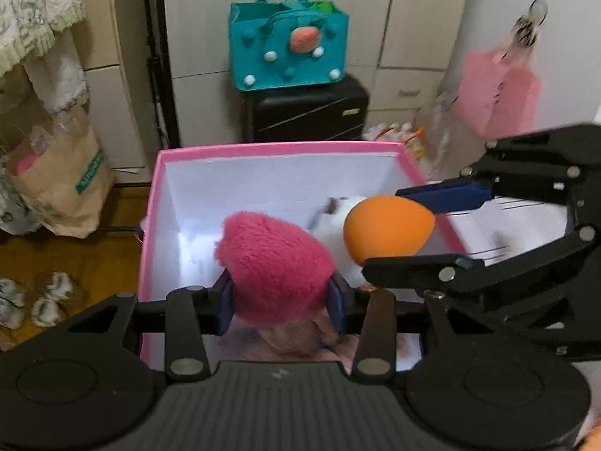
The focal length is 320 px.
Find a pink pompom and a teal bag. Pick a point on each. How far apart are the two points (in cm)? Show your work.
Pink pompom: pixel (280, 268), depth ≈ 13.2 cm
Teal bag: pixel (280, 43), depth ≈ 69.9 cm
Difference across the image ≈ 40.2 cm
Depth difference = 69.9 - 13.2 = 56.7 cm
Total distance = √(difference across the image² + depth difference²) = √(40.2² + 56.7²) = 69.5 cm
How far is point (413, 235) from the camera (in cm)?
14.8
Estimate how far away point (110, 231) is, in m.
1.04
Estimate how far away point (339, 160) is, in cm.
26.4
